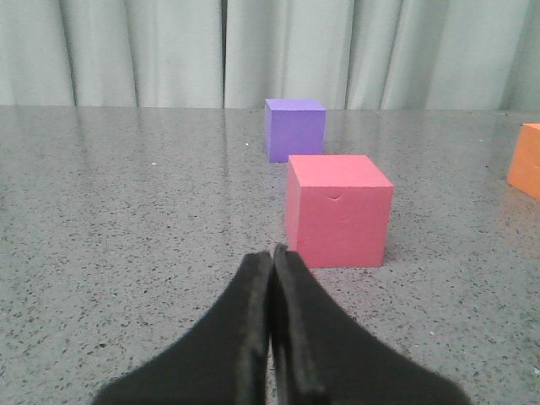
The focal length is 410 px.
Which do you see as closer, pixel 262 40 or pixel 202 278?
pixel 202 278

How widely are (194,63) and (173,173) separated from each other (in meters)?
0.312

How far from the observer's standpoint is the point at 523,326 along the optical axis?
0.233 metres

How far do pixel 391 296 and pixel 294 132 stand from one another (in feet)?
0.784

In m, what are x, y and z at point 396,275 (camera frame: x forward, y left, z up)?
(0.272, -0.082, -0.060)

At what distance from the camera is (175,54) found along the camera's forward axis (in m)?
0.670

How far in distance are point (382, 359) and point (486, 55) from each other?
790mm

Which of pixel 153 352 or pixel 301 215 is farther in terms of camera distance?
pixel 301 215

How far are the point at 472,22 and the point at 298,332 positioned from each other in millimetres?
767

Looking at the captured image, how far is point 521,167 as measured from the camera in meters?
0.407

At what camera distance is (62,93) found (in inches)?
26.23

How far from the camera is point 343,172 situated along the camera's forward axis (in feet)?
0.901

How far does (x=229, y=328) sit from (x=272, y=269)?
3.8 cm

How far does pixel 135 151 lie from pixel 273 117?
0.562ft

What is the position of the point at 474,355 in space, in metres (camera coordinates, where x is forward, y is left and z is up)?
(0.212, -0.104, -0.087)

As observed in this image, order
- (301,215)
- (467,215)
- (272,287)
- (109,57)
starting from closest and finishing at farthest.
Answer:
1. (272,287)
2. (301,215)
3. (467,215)
4. (109,57)

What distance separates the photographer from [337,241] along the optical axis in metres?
0.269

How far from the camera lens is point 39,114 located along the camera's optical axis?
0.624 m

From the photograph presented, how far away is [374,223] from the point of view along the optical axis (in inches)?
10.45

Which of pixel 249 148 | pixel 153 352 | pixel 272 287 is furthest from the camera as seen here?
pixel 249 148

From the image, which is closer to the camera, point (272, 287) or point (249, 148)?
point (272, 287)

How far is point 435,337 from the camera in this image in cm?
22.3

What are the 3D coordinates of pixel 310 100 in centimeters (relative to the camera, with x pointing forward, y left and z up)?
(48.7, -4.6, 9.8)
